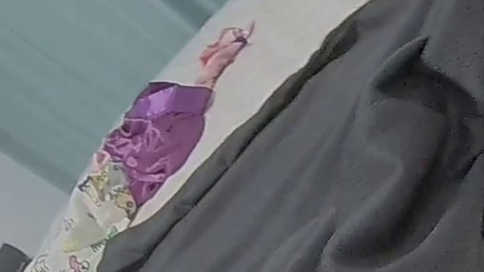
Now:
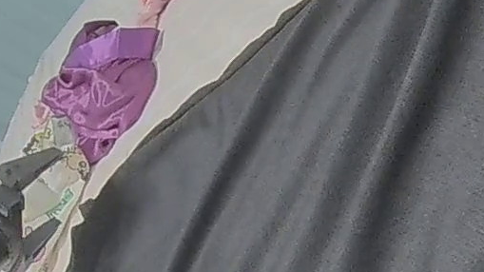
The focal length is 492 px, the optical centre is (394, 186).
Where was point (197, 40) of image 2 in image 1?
[240, 97]
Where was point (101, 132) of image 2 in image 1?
[149, 176]
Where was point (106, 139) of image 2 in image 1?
[153, 182]
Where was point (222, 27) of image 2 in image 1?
[261, 83]
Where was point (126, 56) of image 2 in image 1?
[180, 110]
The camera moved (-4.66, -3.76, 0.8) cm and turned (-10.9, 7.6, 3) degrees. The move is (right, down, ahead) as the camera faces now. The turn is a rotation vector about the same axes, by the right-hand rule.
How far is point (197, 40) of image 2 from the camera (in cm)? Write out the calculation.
Same point in image 1: (240, 97)
Lens distortion: too large to triangulate
Depth by eye ~ 46.3 cm
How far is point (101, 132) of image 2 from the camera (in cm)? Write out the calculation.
Same point in image 1: (149, 176)
Lens distortion: too large to triangulate
Depth by eye ~ 50.6 cm
